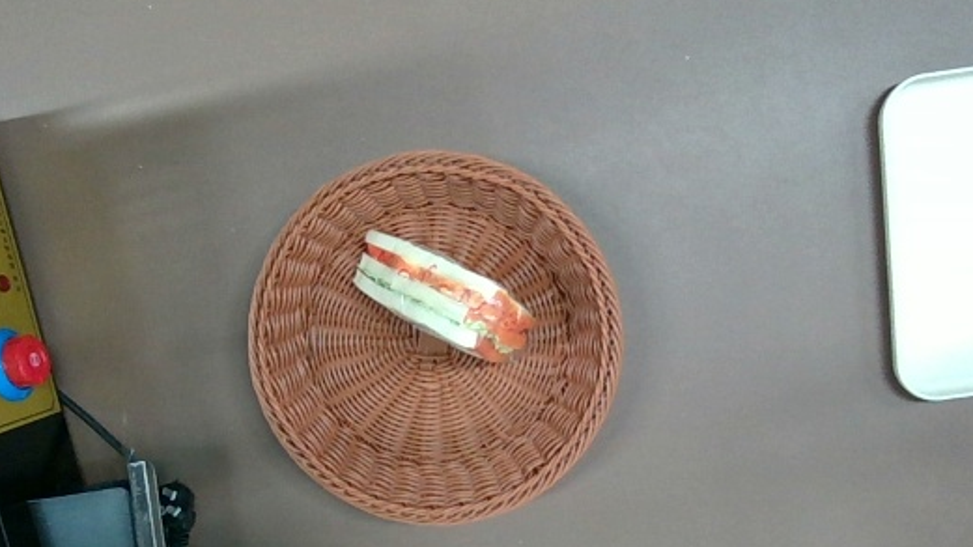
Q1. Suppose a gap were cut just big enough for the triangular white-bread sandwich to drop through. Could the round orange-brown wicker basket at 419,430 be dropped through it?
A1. no

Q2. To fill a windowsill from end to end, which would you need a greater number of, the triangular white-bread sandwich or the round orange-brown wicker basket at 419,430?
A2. the triangular white-bread sandwich

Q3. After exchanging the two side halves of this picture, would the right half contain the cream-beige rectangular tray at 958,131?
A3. no

